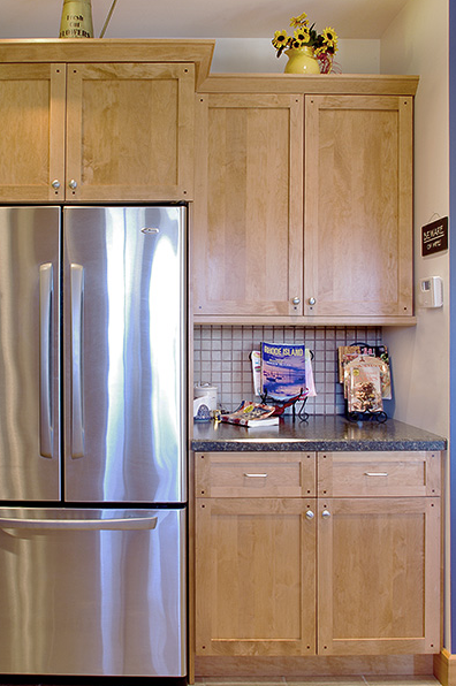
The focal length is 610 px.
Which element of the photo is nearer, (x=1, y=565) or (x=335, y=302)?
(x=1, y=565)

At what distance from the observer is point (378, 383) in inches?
109

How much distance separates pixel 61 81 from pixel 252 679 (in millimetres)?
2367

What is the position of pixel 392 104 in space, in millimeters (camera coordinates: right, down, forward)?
(690, -1006, 2580)

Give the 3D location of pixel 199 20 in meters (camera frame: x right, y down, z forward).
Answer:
(-0.13, -1.48, 2.77)

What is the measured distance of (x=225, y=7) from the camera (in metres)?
2.66

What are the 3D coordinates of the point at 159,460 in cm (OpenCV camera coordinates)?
(-25, 43, 219)

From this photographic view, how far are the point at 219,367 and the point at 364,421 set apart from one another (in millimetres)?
707

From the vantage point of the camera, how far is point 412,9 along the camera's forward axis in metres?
2.60

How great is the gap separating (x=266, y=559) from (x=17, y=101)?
1948 mm

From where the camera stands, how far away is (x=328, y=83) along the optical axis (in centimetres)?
253

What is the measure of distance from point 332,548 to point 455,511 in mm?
472

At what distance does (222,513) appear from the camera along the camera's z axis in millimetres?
2268

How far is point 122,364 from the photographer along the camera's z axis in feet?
7.14

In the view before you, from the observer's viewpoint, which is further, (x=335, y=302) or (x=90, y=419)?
(x=335, y=302)

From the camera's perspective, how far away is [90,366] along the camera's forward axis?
85.7 inches

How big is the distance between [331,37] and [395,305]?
3.87ft

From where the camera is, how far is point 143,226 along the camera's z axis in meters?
2.18

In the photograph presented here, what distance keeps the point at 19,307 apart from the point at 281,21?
1791mm

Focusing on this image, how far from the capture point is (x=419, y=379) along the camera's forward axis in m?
2.52
